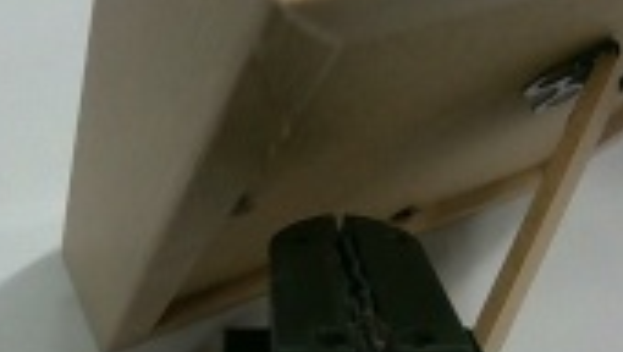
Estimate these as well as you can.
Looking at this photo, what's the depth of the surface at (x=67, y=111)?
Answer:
0.198 m
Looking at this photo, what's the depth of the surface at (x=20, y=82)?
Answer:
0.203 m
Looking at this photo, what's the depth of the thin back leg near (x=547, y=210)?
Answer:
0.133 m
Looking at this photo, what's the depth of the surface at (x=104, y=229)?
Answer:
0.122 m
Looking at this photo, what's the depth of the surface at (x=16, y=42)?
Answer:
0.214 m
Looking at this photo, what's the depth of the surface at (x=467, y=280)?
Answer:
0.179 m
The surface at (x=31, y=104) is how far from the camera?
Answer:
0.198 m
